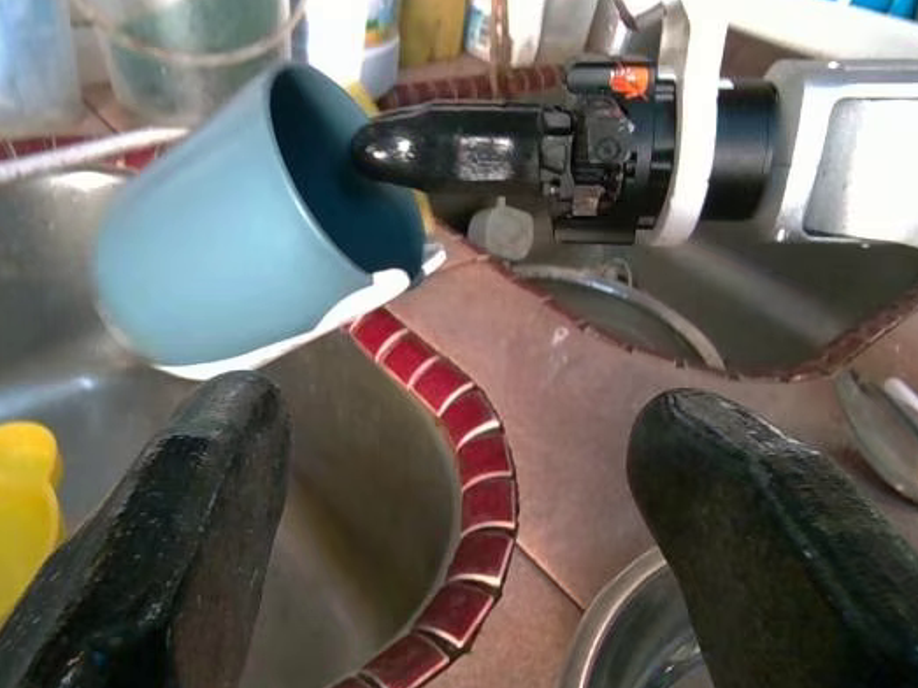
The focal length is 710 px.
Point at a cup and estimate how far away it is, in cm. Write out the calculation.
Location: (225, 243)
Edges: (186, 138), (308, 341)
Size in the image = sqrt((308 - 186)^2 + (341 - 138)^2) = 237 px
Actual size ≈ 7.7 cm
Depth = focal length * actual size / size in the image = 710 * 7.7 / 237 = 23.1 cm
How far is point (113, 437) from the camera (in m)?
0.42
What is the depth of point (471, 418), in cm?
25.1
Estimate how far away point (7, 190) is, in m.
0.36
